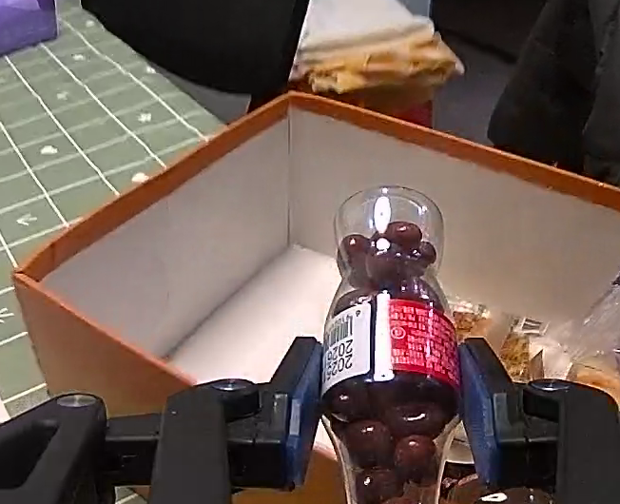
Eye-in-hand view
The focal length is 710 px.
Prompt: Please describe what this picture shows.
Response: A black gripper holds a clear bottle of dark brown, rounded sweets over an open box with orange edges, which sits on a green mat with white lines.

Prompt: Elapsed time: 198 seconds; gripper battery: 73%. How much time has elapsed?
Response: 198 seconds

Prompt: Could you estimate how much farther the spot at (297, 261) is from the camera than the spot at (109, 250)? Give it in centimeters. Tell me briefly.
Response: Looks like 14 cm.

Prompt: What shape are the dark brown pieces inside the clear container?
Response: Rounded, like beans or balls

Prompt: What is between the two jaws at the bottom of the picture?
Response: A clear bottle of brown sweets

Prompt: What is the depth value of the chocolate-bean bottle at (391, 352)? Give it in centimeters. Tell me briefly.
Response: Roughly 14 cm.

